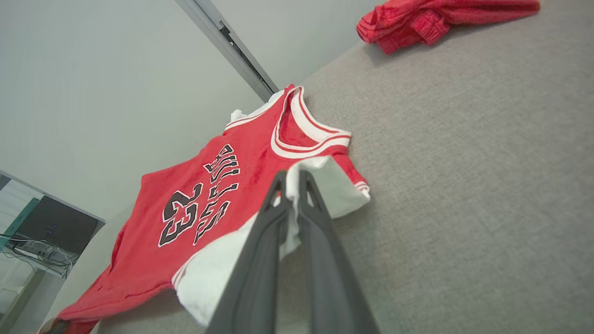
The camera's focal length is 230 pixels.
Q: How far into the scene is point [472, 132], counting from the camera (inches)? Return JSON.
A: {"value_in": 6.6}
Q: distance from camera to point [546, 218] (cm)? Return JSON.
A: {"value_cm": 11.8}
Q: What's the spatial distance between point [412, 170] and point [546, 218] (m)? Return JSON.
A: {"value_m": 0.078}
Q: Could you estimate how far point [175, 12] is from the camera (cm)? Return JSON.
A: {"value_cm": 55.6}
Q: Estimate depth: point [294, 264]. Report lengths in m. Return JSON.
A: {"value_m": 0.179}
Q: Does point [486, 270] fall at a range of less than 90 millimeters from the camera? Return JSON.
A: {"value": false}
